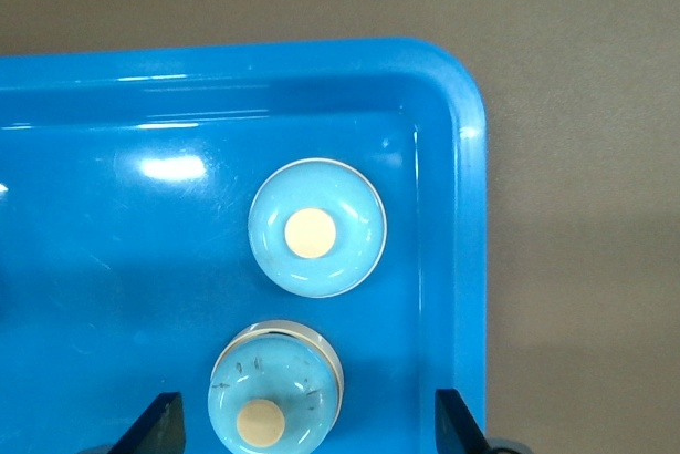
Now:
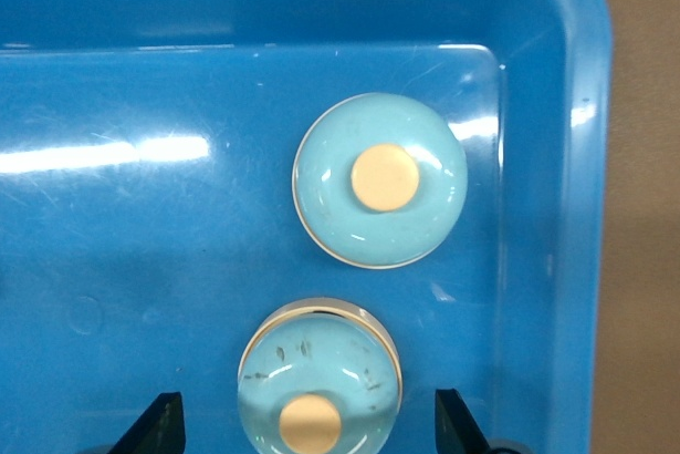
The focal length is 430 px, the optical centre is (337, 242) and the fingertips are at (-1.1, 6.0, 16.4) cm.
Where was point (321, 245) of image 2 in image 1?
[272, 280]
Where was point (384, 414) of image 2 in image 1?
[322, 412]
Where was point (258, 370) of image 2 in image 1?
[222, 381]
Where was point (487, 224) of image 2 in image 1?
[409, 252]
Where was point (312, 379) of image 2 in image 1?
[262, 388]
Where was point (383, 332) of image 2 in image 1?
[326, 347]
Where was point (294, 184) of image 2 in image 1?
[248, 232]
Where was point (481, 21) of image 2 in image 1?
[398, 99]
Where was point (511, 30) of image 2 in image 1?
[418, 108]
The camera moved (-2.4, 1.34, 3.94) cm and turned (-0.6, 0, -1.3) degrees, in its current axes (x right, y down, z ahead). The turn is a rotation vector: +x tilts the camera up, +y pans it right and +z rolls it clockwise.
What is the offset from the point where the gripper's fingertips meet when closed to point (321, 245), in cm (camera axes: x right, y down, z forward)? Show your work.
Same point in image 1: (272, 280)
Lens distortion: small
Without the rotation = (272, 280) rotated by (0.6, 0, 1.3) degrees = (271, 274)
Disparity in x = 271 - 321 = -50 px
Pixels from centre = 271 - 337 = -66 px
Depth = (focal length * move right - pixels from centre * move ahead) / disparity = (430 * (-2.4) - (-66) * 3.94) / (-50) = (-1032 - (-260.04)) / (-50) = -771.96 / (-50) = 15.4 cm
Right of the camera = (x - centre x) * depth / focal length = (321 - 337) * 15.4 / 430 = -0.6 cm
Down from the camera = (y - centre y) * depth / focal length = (245 - 242) * 15.4 / 430 = 0.1 cm
From the fingertips = (right, down, depth) - fingertips = (-0.6, 0.1, 15.4) - (-1.1, 6.0, 16.4) = (0.5, -5.9, -1.0) cm
Would closing now pinch that exact spot? no
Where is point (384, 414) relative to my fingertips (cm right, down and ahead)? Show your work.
Same point in image 1: (322, 412)
Lens distortion: small
Without the rotation = (322, 412) rotated by (0.6, 0, 1.3) degrees = (318, 406)
Disparity in x = 318 - 384 = -66 px
Pixels from centre = 318 - 337 = -19 px
Depth = (focal length * move right - pixels from centre * move ahead) / disparity = (430 * (-2.4) - (-19) * 3.94) / (-66) = (-1032 - (-74.86)) / (-66) = -957.14 / (-66) = 14.5 cm
Right of the camera = (x - centre x) * depth / focal length = (384 - 337) * 14.5 / 430 = 1.6 cm
Down from the camera = (y - centre y) * depth / focal length = (414 - 242) * 14.5 / 430 = 5.8 cm
From the fingertips = (right, down, depth) - fingertips = (1.6, 5.8, 14.5) - (-1.1, 6.0, 16.4) = (2.7, -0.2, -1.9) cm
Would closing now pinch that exact spot? maybe
